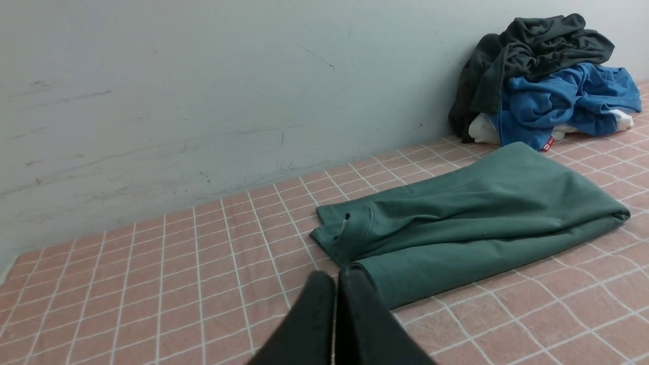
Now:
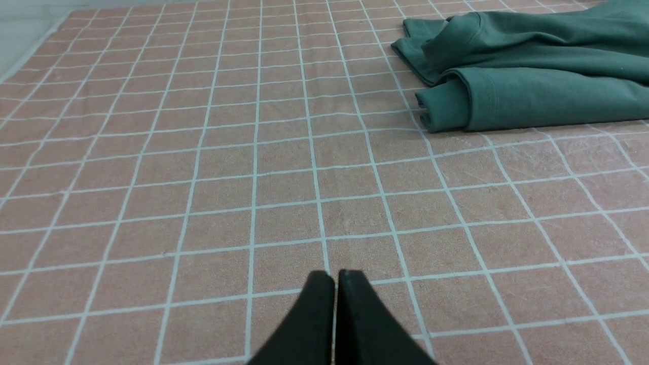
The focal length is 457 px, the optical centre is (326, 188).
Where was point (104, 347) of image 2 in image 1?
out of view
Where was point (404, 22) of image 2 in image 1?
[317, 210]
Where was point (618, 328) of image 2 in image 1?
out of view
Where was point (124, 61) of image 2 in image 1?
[74, 302]
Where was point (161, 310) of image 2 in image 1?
out of view
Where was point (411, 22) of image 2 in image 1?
[322, 209]
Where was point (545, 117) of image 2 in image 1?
[438, 287]
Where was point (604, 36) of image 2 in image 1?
[466, 208]
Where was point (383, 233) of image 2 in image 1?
out of view
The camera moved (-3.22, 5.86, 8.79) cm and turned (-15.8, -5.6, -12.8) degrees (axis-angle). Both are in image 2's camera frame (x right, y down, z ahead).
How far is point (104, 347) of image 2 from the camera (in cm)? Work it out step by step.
Same point in image 1: out of view, so can't triangulate
Estimated depth ≈ 24.9 cm
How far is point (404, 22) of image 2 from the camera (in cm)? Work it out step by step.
Same point in image 1: (317, 210)
Lens distortion: small
With the camera's turn undone = (317, 210) rotated by (15.8, 5.6, 12.8) degrees = (372, 85)
Shift in y = 85 - 22 = 63 px
Pixels from centre = 85 - 188 = -103 px
Depth = (focal length × move down - pixels from centre × move ahead) / shift = (457 × 5.86 - (-103) × 8.79) / 63 = (2678.02 - (-905.37)) / 63 = 3583.39 / 63 = 56.9 cm
